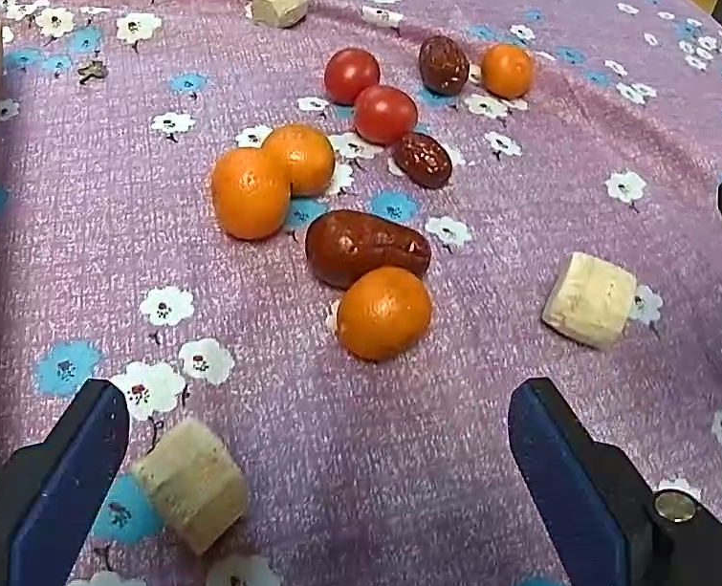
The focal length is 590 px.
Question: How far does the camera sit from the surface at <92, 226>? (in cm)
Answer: Close to 22.7 cm.

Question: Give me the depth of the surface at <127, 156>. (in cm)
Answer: That's 25.7 cm.

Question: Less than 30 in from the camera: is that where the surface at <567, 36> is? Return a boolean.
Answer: true

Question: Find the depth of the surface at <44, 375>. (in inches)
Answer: I'd say 7.2 in.

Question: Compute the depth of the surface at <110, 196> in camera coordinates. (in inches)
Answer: Somewhere near 9.4 in.

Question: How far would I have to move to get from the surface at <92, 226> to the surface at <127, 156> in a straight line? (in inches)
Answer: roughly 1.9 in

